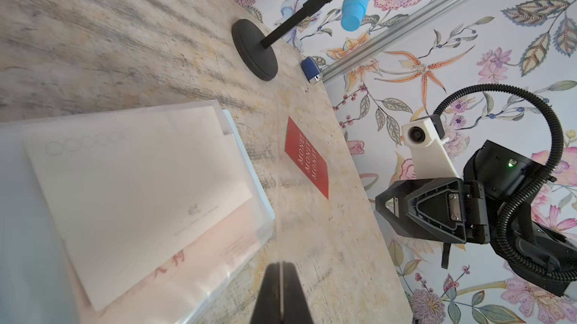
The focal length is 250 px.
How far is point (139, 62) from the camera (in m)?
0.244
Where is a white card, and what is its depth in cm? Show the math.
Position in the image: (141, 180)
Opposite edges: (53, 222), (225, 142)
Size in the image = sqrt((225 - 53)**2 + (222 - 142)**2) = 190 px
Actual size ~ 13.5 cm
Distance = focal length * actual size / size in the image = 250 * 13.5 / 190 = 17.8 cm
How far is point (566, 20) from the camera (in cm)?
59.3
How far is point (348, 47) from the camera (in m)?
0.790
